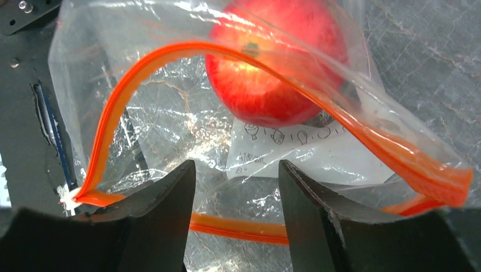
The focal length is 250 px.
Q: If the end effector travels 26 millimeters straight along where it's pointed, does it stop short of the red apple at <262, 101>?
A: no
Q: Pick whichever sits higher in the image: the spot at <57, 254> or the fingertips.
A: the fingertips
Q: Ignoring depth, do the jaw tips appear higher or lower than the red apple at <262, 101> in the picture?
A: lower
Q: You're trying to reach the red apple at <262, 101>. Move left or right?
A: right
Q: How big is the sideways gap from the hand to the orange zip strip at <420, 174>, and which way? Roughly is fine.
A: right: 4 inches
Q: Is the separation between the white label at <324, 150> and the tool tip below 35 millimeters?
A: no
